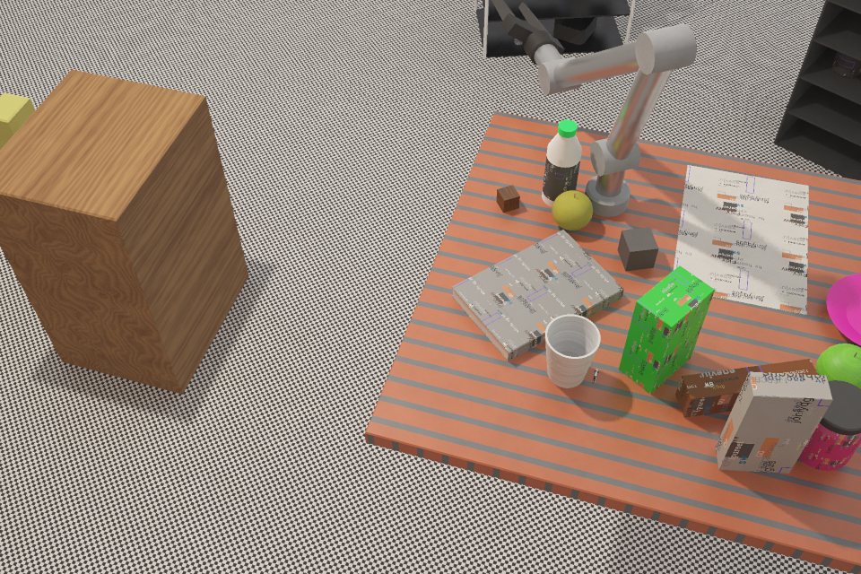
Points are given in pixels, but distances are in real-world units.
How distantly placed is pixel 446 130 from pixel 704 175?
1.491 metres

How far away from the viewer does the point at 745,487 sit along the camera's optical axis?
1.272m

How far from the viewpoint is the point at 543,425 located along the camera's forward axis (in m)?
1.336

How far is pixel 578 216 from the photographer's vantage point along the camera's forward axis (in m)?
1.535

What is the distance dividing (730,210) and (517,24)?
514 millimetres

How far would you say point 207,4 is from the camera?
3.519m

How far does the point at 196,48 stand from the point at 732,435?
265.9 centimetres

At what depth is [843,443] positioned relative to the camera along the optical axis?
1225 millimetres

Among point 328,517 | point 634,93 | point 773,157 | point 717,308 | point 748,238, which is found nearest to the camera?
point 634,93

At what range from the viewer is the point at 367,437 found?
4.391 ft

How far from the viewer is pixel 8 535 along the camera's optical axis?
85.11 inches

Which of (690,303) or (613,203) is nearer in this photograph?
(690,303)

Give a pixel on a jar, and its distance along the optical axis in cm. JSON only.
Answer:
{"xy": [836, 430], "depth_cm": 121.3}

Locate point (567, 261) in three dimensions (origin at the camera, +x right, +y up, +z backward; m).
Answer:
(0.220, 0.041, -1.503)

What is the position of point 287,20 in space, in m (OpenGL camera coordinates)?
(-0.528, 0.984, -3.450)

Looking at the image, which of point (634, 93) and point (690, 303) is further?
point (634, 93)

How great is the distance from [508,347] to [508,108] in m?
1.865

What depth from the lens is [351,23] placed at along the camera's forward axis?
3.433m
